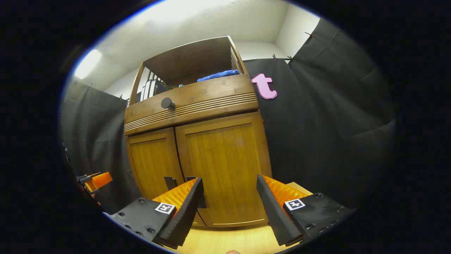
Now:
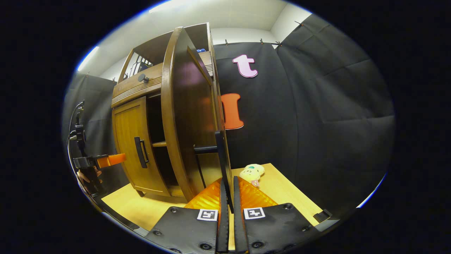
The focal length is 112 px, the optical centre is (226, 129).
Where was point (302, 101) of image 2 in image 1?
[321, 118]
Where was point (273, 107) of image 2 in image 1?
[294, 127]
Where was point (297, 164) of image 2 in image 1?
[317, 179]
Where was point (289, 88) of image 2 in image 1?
[307, 106]
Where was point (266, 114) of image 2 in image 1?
[288, 135]
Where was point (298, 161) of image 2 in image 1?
[318, 176]
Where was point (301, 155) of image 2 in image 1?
[321, 170]
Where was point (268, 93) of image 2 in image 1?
[289, 114]
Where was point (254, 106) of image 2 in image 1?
[277, 127]
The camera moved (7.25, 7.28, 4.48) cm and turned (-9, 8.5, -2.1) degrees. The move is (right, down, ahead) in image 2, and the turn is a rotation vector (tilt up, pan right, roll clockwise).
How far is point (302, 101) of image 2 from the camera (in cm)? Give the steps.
In image 1: (321, 118)
Lens distortion: too large to triangulate
Depth ≈ 76.1 cm
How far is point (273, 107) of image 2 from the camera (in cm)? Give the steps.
In image 1: (294, 127)
Lens distortion: too large to triangulate
Depth ≈ 89.8 cm
